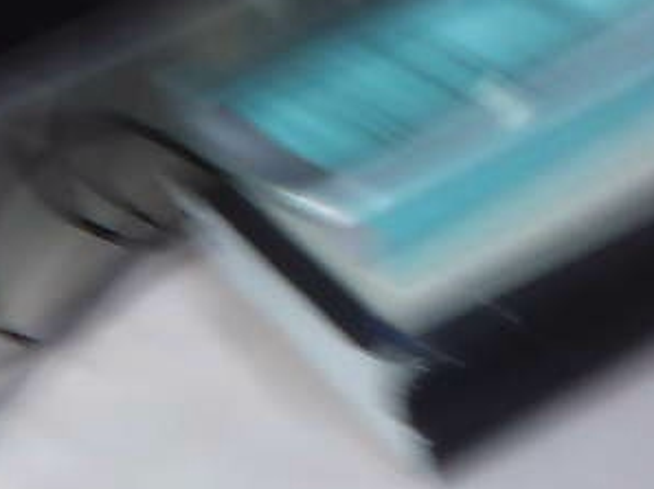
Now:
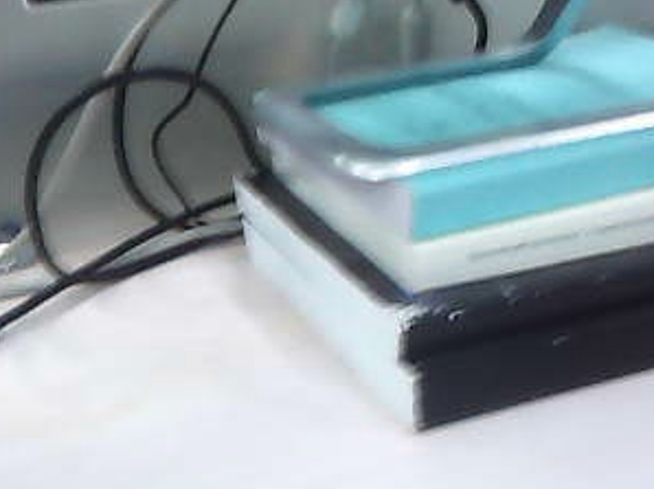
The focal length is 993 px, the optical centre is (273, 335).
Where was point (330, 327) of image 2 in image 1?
[323, 368]
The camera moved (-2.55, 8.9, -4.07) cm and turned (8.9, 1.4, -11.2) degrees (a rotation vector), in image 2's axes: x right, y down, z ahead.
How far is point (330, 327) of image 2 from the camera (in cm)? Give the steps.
Same point in image 1: (323, 368)
Lens distortion: small
Corrected for the turn = (323, 368) rotated by (-8.9, -1.4, 11.2) degrees = (277, 530)
Parallax in y = 530 - 327 = 203 px
Pixels from centre = 530 - 335 = 195 px
Depth = (focal length * move down - pixels from centre * move ahead) / parallax = (993 * 8.9 - 195 * (-4.07)) / 203 = (8837.7 - (-793.65)) / 203 = 9631.35 / 203 = 47.4 cm
